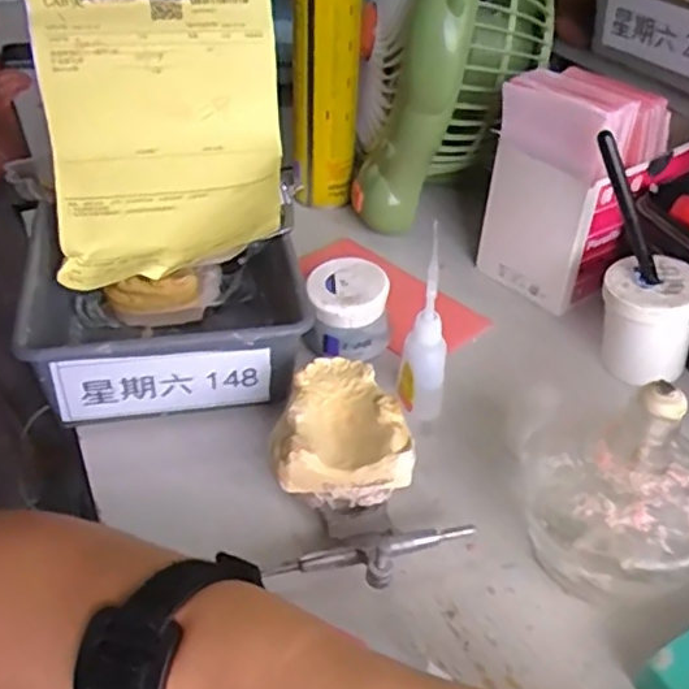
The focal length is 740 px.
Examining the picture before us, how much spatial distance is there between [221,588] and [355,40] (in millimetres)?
470

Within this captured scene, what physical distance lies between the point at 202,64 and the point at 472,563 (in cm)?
37.0

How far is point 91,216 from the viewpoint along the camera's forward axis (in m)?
0.482

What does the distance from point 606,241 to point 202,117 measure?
29.8cm

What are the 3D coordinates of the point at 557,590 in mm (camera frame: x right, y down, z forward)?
(101, 117, 353)

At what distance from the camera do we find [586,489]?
0.320 meters

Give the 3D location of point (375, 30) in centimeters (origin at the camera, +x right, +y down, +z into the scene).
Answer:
(2.5, -26.0, 60.4)

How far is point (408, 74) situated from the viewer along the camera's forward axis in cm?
51.4

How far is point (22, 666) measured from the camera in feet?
0.912

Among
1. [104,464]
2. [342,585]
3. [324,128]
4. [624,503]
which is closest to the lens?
[624,503]

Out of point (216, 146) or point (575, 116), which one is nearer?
point (575, 116)

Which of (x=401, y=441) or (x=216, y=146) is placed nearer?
(x=401, y=441)

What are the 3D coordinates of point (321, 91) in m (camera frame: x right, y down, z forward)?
(-0.018, -0.205, 0.592)

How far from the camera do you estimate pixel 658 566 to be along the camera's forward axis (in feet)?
1.000

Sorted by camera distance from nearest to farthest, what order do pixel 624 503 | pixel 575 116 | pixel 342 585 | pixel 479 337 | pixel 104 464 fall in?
1. pixel 624 503
2. pixel 342 585
3. pixel 104 464
4. pixel 575 116
5. pixel 479 337

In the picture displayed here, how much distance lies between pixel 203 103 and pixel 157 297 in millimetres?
139

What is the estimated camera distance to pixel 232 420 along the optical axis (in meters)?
0.429

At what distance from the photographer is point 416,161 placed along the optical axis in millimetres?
569

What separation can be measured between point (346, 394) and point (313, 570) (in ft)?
0.295

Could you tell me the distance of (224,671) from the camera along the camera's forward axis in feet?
0.769

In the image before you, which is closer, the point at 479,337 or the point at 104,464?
the point at 104,464

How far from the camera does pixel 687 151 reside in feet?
1.747

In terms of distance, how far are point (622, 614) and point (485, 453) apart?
11.0 cm
